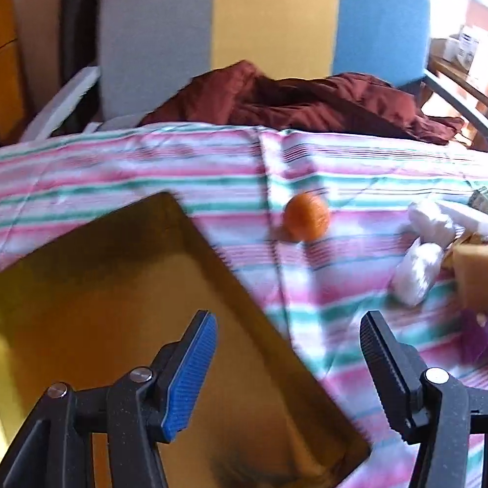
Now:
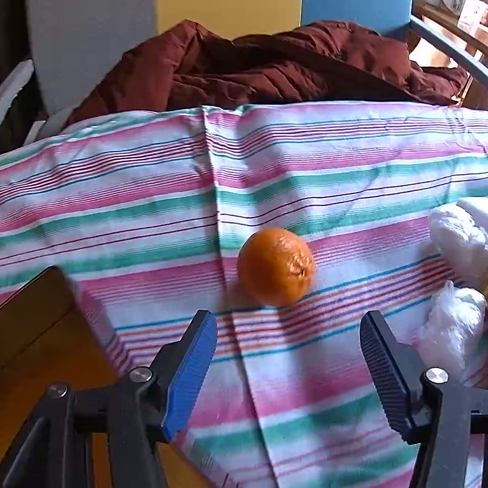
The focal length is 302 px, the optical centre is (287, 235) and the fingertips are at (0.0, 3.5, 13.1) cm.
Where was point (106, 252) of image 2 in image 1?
[188, 202]
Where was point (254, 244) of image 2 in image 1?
[294, 200]
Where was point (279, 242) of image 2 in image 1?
[312, 199]
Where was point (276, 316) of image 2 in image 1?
[303, 249]
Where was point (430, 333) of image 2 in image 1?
[402, 268]
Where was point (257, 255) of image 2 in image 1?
[296, 205]
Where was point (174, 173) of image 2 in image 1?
[238, 164]
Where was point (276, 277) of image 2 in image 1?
[308, 217]
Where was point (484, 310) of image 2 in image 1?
[441, 259]
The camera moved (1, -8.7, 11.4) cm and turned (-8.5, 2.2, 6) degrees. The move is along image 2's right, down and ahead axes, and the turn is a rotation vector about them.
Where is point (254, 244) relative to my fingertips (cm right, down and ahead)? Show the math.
Match in image 1: (294, 200)
Lens distortion: small
Without the rotation = (294, 200) rotated by (8.5, -2.2, -6) degrees = (276, 154)
Parallax in y = 154 − 244 = -90 px
Pixels from centre = 154 − 235 = -81 px
Depth = (focal length × move down − pixels from centre × move ahead) ÷ parallax = (302 × (-8.7) − (-81) × 11.4) ÷ (-90) = (-2627.4 − (-923.4)) ÷ (-90) = -1704 ÷ (-90) = 18.9 cm
Right of the camera = (x − centre x) × depth ÷ focal length = (254 − 287) × 18.9 ÷ 302 = -2.1 cm
Down from the camera = (y − centre y) × depth ÷ focal length = (244 − 235) × 18.9 ÷ 302 = 0.6 cm
Offset = (right, down, depth) − fingertips = (-2.1, 0.6, 18.9) − (0.0, 3.5, 13.1) = (-2.1, -2.9, 5.8) cm
If I closed now, would that point be between the fingertips? no
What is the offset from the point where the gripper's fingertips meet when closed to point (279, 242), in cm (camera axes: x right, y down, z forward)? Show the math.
Match in image 1: (312, 199)
Lens distortion: small
Without the rotation = (312, 199) rotated by (8.5, -2.2, -6) degrees = (295, 151)
Parallax in y = 151 − 242 = -91 px
Pixels from centre = 151 − 235 = -84 px
Depth = (focal length × move down − pixels from centre × move ahead) ÷ parallax = (302 × (-8.7) − (-84) × 11.4) ÷ (-91) = (-2627.4 − (-957.6)) ÷ (-91) = -1669.8 ÷ (-91) = 18.3 cm
Right of the camera = (x − centre x) × depth ÷ focal length = (279 − 287) × 18.3 ÷ 302 = -0.5 cm
Down from the camera = (y − centre y) × depth ÷ focal length = (242 − 235) × 18.3 ÷ 302 = 0.4 cm
Offset = (right, down, depth) − fingertips = (-0.5, 0.4, 18.3) − (0.0, 3.5, 13.1) = (-0.5, -3.1, 5.2) cm
If I closed now, would that point be between the fingertips? no
